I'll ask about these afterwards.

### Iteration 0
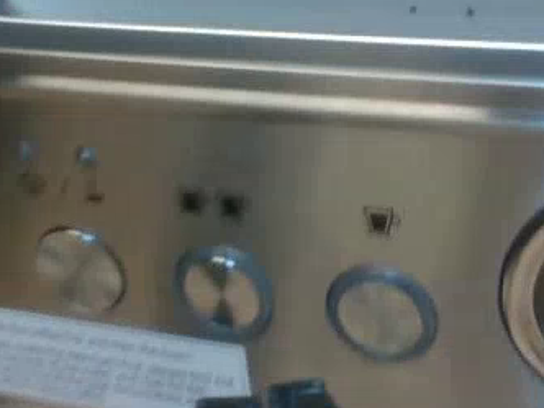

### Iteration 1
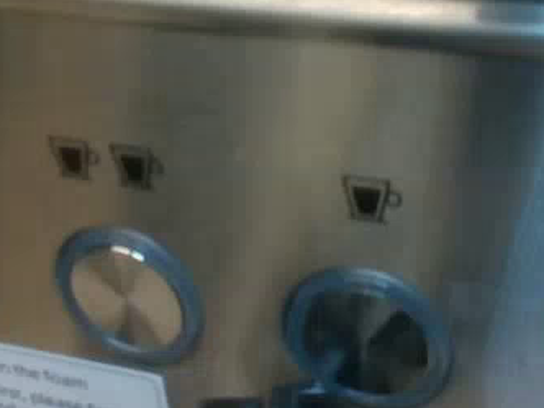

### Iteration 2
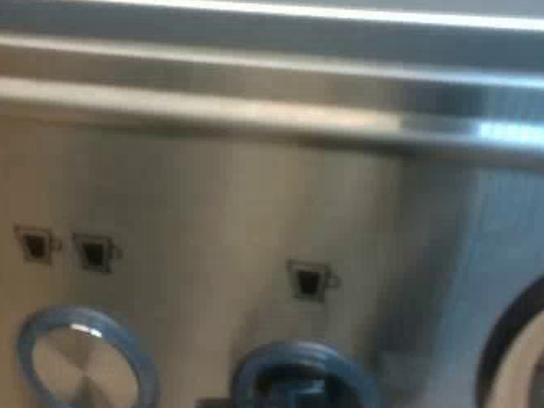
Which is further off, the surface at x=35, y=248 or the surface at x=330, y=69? surface at x=35, y=248
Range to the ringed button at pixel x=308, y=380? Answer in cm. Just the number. 12.3
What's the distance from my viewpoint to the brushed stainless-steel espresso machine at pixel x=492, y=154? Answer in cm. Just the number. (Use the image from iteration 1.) 9.8
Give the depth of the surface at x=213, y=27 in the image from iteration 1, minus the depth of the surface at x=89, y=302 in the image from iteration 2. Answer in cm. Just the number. -2.7
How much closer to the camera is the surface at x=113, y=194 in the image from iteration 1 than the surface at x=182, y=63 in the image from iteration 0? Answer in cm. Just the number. 5.0
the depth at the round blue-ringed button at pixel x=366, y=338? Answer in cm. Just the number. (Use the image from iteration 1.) 11.5
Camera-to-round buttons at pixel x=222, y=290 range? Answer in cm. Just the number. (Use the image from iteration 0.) 18.6
